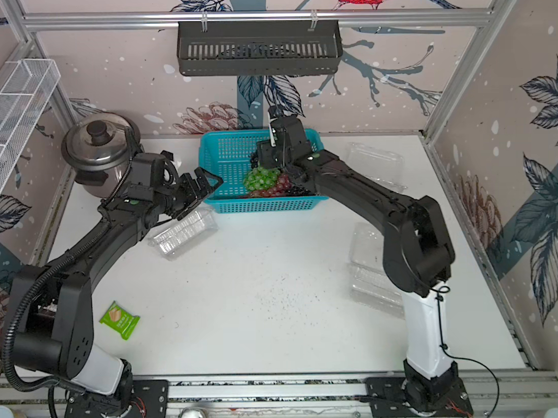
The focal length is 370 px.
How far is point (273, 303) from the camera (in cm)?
88.2
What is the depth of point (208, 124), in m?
1.260
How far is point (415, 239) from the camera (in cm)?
54.5
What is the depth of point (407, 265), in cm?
54.3
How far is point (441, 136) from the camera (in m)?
1.231
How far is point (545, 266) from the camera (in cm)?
78.8
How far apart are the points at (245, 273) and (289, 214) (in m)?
0.209
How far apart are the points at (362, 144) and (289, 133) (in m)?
0.538
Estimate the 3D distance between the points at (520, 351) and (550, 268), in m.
0.203
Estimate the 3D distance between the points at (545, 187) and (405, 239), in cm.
46.9
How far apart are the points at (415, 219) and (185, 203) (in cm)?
44.3
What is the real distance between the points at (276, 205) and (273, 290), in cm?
22.1
